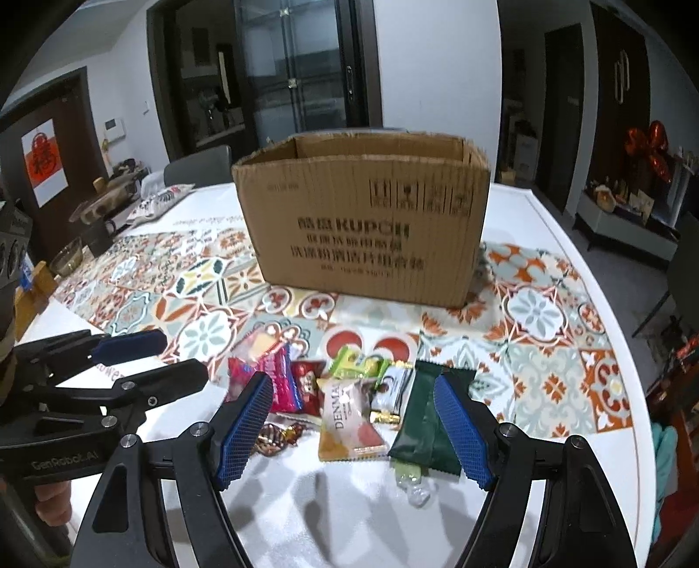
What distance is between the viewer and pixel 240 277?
34.4cm

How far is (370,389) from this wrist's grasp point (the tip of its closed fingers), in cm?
7.6

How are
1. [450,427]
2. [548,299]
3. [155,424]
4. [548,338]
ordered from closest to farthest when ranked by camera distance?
[450,427]
[155,424]
[548,338]
[548,299]

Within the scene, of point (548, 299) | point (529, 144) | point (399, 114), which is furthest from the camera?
point (529, 144)

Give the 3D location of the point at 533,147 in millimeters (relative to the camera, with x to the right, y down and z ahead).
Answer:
(2184, -1865, 2325)

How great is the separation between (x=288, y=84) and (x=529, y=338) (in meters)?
1.646

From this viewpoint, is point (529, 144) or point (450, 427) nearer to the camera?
point (450, 427)

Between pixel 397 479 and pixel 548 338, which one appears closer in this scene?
pixel 397 479

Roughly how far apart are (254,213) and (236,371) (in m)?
0.152

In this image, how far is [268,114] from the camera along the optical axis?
1281 millimetres

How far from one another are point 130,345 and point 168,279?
282 mm

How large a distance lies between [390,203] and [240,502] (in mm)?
262

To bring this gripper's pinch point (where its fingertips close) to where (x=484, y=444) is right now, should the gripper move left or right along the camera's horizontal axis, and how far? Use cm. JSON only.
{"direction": "right", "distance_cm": 4.1}

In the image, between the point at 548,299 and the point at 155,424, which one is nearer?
the point at 155,424

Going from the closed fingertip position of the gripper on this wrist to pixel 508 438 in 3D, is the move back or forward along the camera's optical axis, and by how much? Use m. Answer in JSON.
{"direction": "back", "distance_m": 0.060}

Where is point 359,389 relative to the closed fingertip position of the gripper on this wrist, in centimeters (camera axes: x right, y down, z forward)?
(0.3, 2.6, 5.4)

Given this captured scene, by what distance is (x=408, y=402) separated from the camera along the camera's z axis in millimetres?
193

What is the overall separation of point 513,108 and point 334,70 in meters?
2.878

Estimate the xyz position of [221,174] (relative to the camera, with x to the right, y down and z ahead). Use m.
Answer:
(-0.469, -0.452, 0.798)

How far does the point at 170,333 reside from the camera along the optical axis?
0.277 meters

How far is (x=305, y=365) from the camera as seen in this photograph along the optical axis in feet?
0.711

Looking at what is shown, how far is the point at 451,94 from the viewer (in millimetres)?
937

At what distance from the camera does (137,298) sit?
1.110 ft

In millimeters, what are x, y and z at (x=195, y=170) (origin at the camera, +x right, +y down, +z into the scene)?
(-592, -490, 794)

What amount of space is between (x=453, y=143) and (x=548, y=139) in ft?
10.745

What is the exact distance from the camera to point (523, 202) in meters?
0.475

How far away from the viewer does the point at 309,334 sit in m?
0.263
